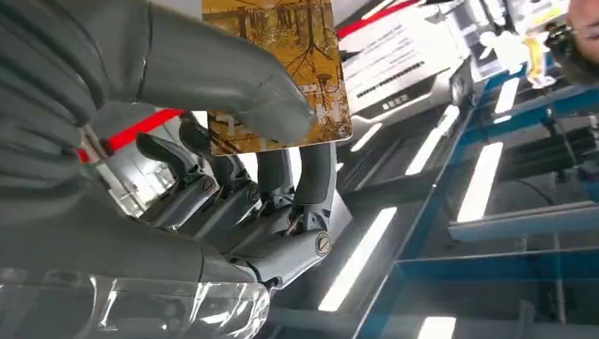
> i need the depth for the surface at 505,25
1.73 metres.
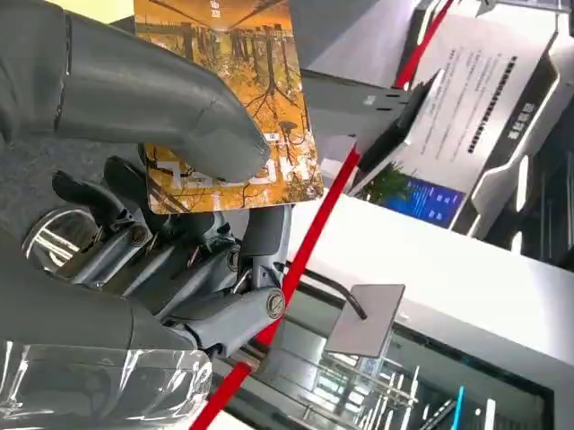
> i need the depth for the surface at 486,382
3.41 metres.
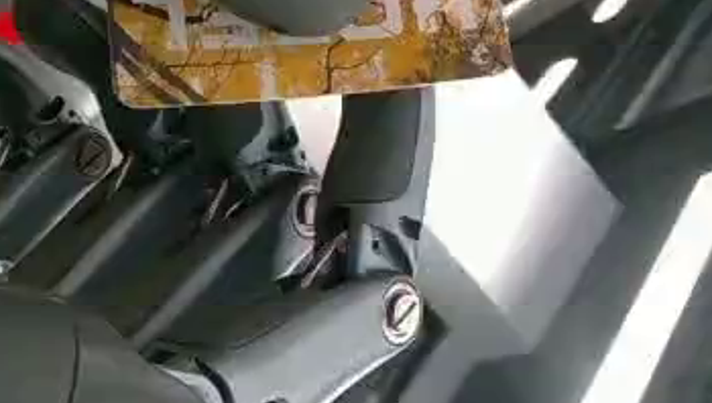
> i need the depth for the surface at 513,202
3.76 metres.
